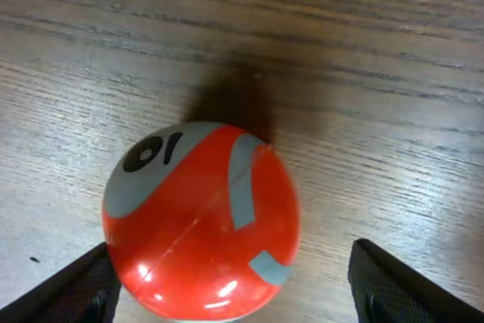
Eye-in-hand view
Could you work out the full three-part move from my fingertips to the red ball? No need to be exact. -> 0.01 metres to the left, 0.02 metres up, 0.00 metres back
